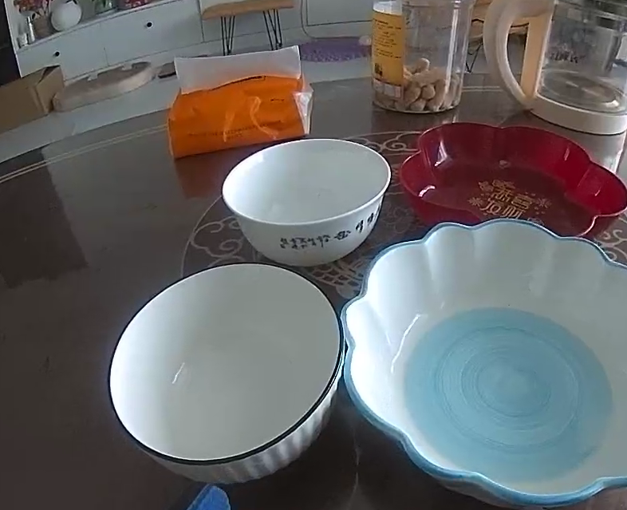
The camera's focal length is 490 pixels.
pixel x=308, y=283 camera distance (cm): 24
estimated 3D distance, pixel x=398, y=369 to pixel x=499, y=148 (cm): 26
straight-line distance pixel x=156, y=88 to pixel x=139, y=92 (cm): 10
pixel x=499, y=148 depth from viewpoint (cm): 42
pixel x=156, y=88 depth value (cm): 236
